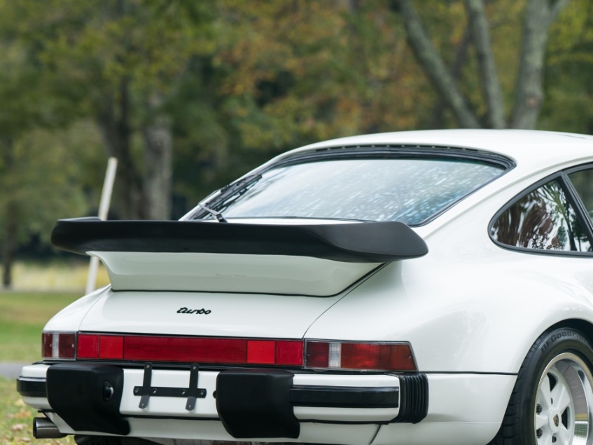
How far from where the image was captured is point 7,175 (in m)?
35.0

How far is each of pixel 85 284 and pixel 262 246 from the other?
7.73 metres

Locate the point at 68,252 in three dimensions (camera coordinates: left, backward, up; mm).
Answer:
(659, -9737, -87)

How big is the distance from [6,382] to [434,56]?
19.4 m

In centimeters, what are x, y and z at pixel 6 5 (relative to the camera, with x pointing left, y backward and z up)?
(29, -337, 22)

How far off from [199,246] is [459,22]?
59.3m

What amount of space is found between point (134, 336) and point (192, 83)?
59.9 meters

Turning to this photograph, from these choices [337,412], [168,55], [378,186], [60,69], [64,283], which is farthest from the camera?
[60,69]

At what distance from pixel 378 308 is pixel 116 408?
43.6 inches

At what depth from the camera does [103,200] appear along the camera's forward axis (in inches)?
1242

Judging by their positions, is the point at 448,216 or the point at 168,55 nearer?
the point at 448,216

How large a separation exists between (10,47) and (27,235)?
9.39 meters

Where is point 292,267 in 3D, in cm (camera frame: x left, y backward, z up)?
(1, -1245, -17)

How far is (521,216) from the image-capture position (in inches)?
557

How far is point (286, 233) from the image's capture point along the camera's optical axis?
12083mm

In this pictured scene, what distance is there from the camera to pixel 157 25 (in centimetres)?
4987

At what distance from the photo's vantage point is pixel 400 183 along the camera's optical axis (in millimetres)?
14280

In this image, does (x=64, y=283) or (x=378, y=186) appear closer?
(x=64, y=283)

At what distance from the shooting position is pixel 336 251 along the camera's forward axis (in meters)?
12.0

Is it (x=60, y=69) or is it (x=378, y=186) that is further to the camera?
(x=60, y=69)

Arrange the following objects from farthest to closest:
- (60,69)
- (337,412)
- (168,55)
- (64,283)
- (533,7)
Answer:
(60,69) → (168,55) → (533,7) → (337,412) → (64,283)

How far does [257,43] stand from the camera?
236 ft

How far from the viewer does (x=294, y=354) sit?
1229 cm
